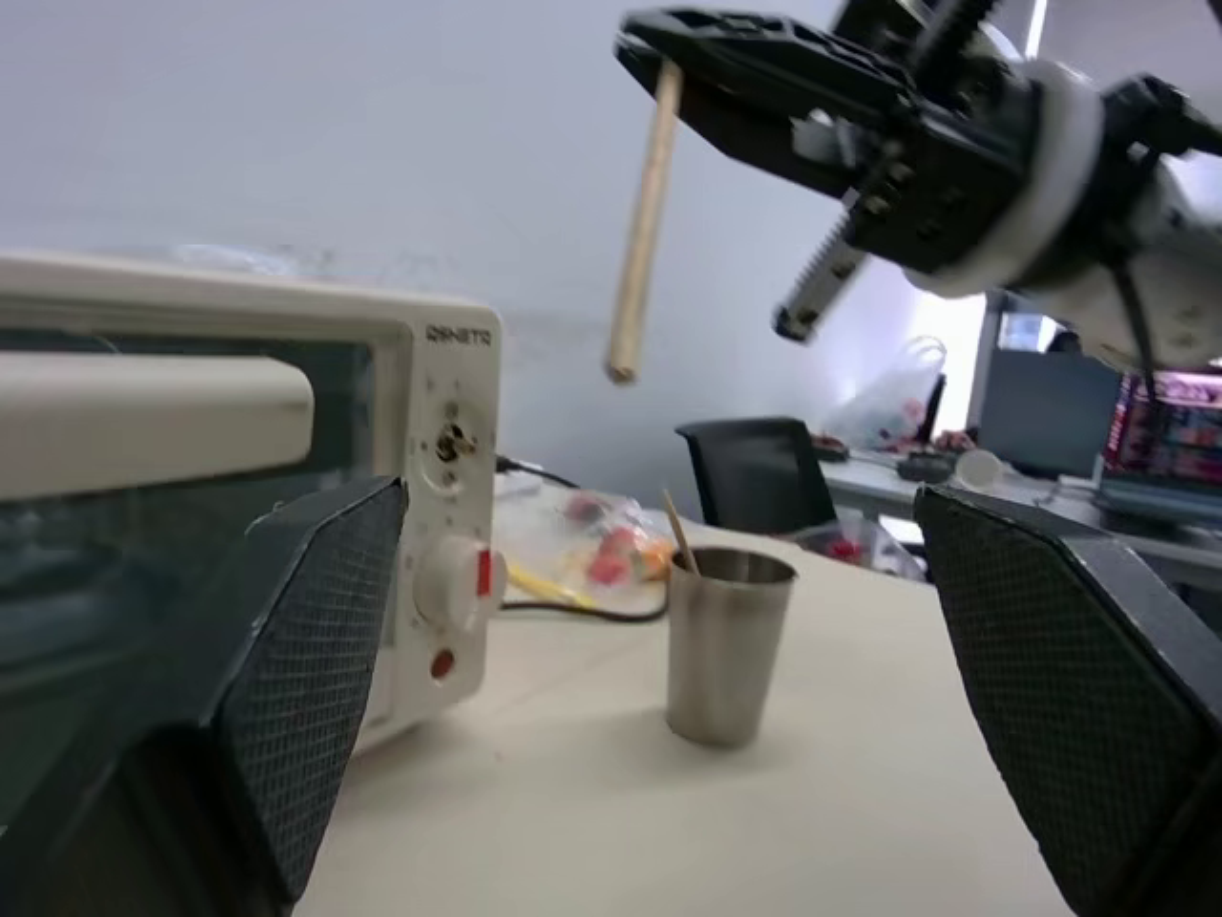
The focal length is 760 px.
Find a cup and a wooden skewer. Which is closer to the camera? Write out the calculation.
Cup: at (728, 610), depth ≈ 35.8 cm
Wooden skewer: at (669, 106), depth ≈ 18.1 cm
Comparison: 18.1 < 35.8
Closer to the camera: wooden skewer
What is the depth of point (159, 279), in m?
0.190
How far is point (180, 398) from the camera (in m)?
0.161
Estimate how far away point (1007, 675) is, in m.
0.081
